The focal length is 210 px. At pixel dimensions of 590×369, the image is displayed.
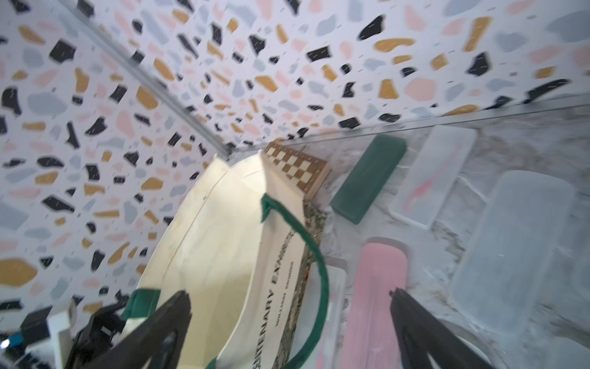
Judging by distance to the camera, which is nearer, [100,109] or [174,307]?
[174,307]

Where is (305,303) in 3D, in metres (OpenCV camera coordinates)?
(0.030, 0.216, 0.396)

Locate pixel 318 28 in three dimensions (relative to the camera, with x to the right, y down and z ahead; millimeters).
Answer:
(54, -274, 394)

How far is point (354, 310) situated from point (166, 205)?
646 mm

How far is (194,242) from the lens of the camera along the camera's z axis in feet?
1.212

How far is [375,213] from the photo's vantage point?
0.415 metres

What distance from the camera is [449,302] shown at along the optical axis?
0.967ft

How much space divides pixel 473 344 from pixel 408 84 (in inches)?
16.53

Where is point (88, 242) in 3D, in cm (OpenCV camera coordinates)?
(-53.6, 14.7, 54.9)

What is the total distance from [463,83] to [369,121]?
7.68 inches

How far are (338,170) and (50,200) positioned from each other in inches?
27.59

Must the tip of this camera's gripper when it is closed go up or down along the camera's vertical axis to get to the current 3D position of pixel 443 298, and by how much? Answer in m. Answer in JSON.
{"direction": "down", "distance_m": 0.107}

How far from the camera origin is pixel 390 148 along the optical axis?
441 millimetres

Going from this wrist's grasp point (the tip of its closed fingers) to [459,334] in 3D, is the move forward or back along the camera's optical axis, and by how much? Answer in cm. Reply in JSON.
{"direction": "forward", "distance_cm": 18.0}

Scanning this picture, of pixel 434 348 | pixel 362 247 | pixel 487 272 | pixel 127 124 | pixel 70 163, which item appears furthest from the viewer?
pixel 127 124

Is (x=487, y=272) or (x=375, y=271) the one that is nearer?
(x=487, y=272)

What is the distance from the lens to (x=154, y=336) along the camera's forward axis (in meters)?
0.071

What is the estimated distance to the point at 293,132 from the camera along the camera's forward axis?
0.667 m

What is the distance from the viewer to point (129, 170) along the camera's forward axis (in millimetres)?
620

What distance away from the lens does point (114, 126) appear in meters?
0.590

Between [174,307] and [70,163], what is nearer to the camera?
[174,307]

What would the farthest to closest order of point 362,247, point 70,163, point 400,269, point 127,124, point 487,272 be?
1. point 127,124
2. point 70,163
3. point 362,247
4. point 400,269
5. point 487,272

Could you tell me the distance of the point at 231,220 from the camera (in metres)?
0.401

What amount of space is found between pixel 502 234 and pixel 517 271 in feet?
0.151

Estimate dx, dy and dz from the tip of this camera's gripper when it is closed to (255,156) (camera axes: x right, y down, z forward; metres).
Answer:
(-0.054, -0.088, 0.222)

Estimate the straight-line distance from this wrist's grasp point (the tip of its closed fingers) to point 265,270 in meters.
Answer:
0.158

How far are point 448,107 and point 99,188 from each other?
2.920 feet
